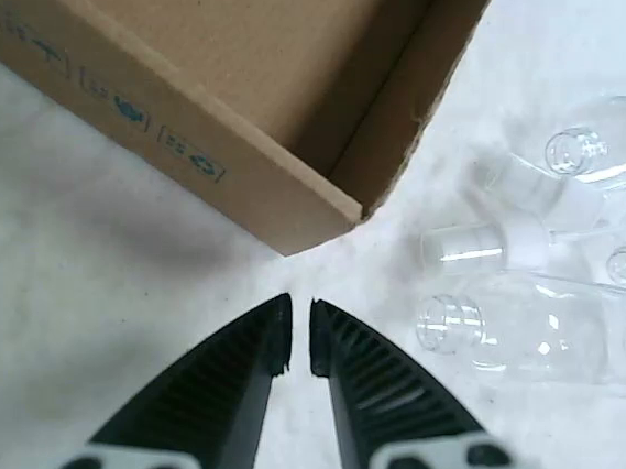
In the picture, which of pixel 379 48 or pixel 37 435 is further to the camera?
pixel 379 48

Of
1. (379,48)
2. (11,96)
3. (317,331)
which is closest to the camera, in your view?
(317,331)

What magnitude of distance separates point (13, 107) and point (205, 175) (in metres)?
0.066

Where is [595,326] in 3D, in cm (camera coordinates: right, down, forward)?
(12.7, 4.1, 22.0)

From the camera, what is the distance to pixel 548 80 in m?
0.245

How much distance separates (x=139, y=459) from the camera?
76 millimetres

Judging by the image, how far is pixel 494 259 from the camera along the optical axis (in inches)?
7.48

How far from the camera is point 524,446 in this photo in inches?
7.93

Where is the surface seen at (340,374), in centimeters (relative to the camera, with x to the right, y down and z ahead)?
(0.6, 2.9, 10.3)

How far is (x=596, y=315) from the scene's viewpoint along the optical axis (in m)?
0.221

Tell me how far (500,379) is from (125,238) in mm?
155

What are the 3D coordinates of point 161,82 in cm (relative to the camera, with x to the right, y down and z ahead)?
(-3.5, -3.5, 11.6)

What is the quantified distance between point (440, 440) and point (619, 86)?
265 mm

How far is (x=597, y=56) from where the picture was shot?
265mm

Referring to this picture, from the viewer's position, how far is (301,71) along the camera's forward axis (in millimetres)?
191

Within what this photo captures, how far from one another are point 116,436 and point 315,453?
0.105 metres

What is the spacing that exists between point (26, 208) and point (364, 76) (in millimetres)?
131

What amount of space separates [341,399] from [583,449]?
0.169 m

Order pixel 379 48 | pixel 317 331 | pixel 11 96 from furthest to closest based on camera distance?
pixel 379 48
pixel 11 96
pixel 317 331

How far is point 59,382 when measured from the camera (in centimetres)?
15.1

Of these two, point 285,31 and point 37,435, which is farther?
point 285,31

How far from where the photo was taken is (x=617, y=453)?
217 millimetres

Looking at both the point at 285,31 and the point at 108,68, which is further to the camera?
the point at 285,31
